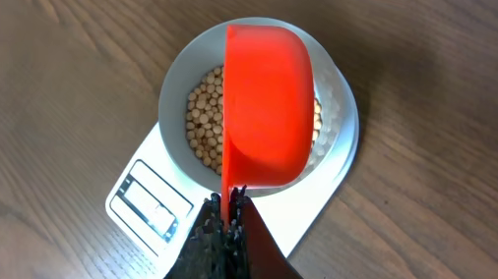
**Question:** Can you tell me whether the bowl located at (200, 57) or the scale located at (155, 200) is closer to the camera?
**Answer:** the bowl

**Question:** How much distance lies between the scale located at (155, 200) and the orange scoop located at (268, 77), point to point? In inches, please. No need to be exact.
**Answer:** 8 inches

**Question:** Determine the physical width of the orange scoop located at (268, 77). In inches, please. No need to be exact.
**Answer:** 1 inch

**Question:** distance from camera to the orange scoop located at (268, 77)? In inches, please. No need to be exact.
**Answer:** 4 inches

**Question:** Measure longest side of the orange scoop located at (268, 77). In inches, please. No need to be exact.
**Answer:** 2 inches

